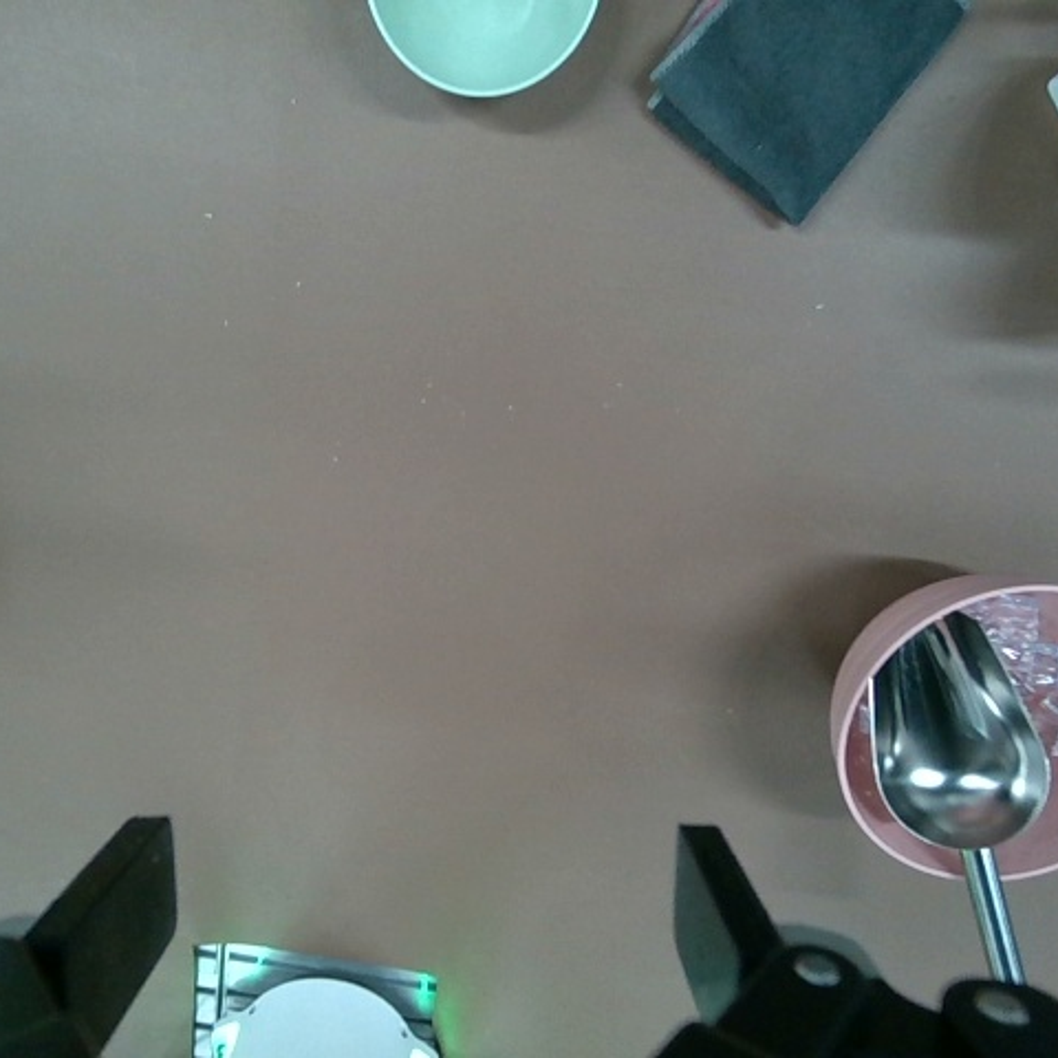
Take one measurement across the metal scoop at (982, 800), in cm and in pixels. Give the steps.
Actual span: about 8.7 cm
Endpoints: (915, 834), (1049, 767)
Apparent span = sqrt((1049 - 915)^2 + (834 - 767)^2) = 150 px
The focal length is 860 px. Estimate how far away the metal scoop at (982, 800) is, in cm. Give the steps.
Depth = focal length * actual span / apparent span = 860 * 8.7 / 150 = 49.9 cm
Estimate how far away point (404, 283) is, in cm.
52.2
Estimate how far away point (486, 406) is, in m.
0.543
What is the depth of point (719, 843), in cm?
13.6
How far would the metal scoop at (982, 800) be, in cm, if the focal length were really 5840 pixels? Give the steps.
Depth = focal length * actual span / apparent span = 5840 * 8.7 / 150 = 338.7 cm
